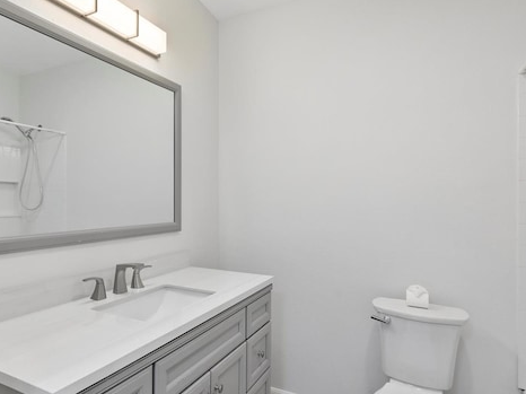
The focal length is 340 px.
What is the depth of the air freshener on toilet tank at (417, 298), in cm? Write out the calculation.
Endpoints: (418, 284), (418, 308)
True span ≈ 11.9 cm
Apparent span = 308 - 284 = 24 px
Depth = focal length × true span / apparent span = 340 × 11.9 / 24 = 168.6 cm
